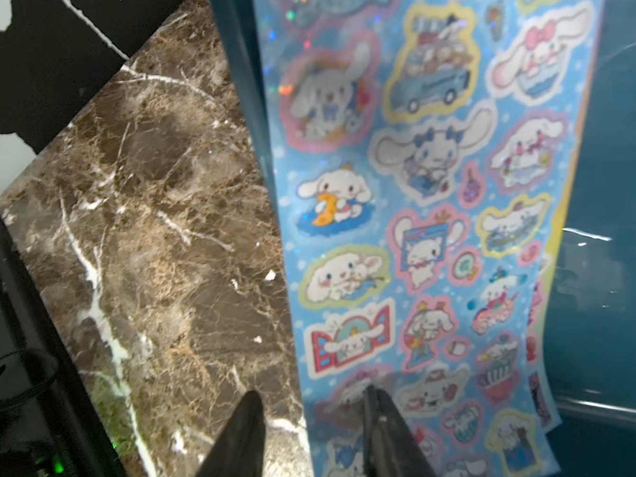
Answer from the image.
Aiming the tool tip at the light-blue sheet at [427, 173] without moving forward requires 1.1 inches to the right and 2.5 inches up.
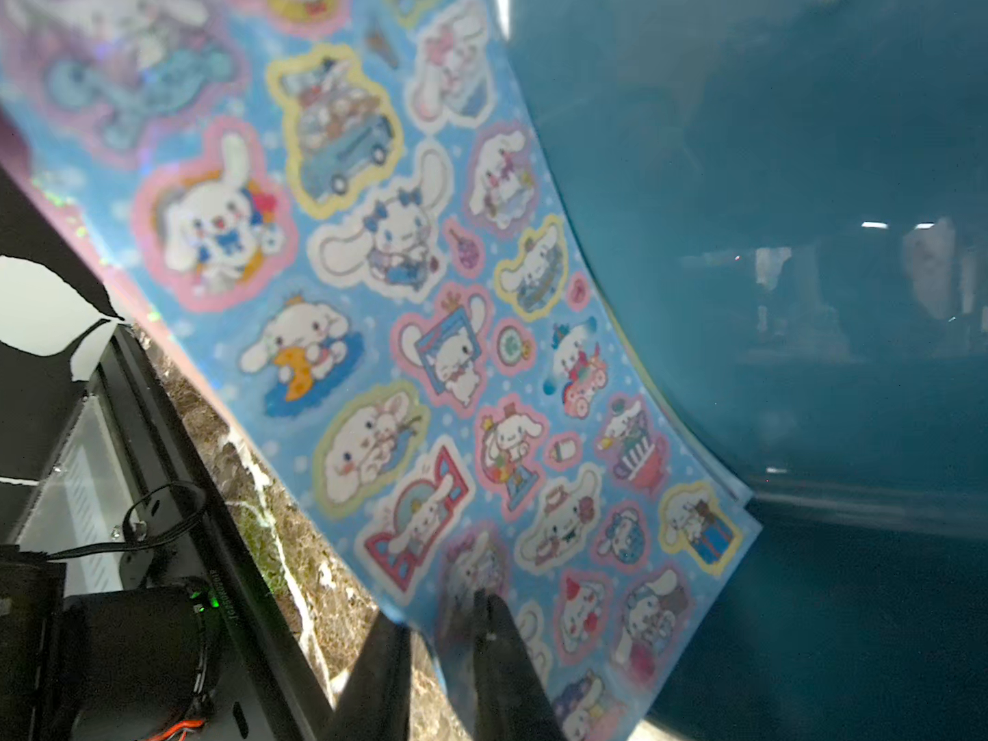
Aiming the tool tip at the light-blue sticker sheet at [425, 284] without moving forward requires 0.1 inches to the left and 2.2 inches up.
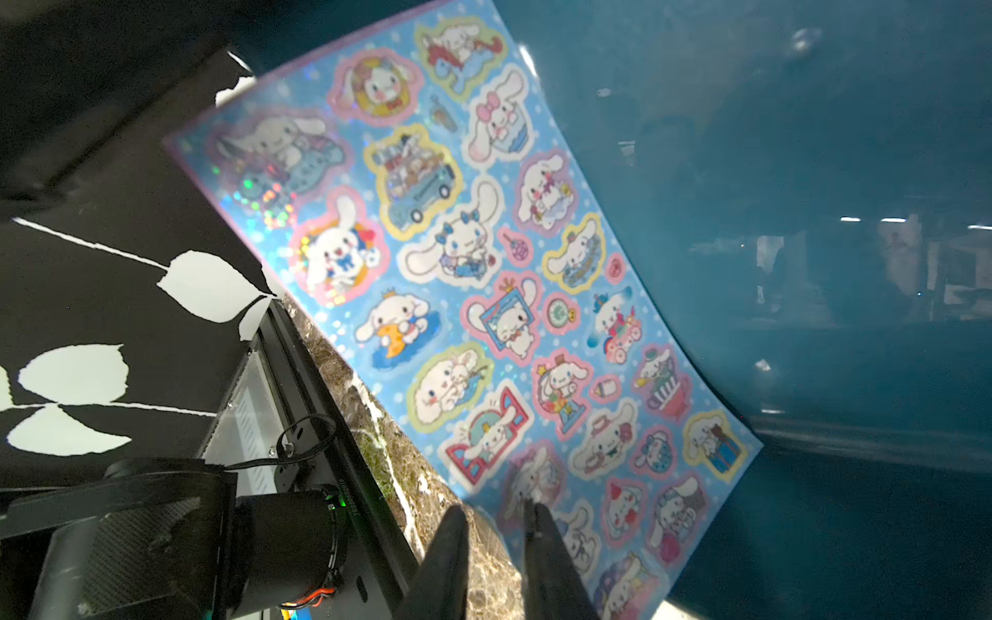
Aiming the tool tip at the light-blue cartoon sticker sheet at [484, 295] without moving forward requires 0.1 inches to the left and 1.9 inches up.
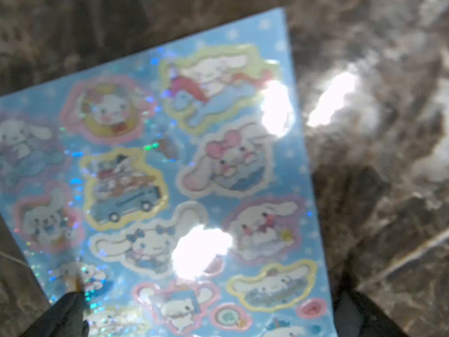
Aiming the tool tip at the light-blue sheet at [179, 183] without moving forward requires 0.3 inches to the left and 1.6 inches up.
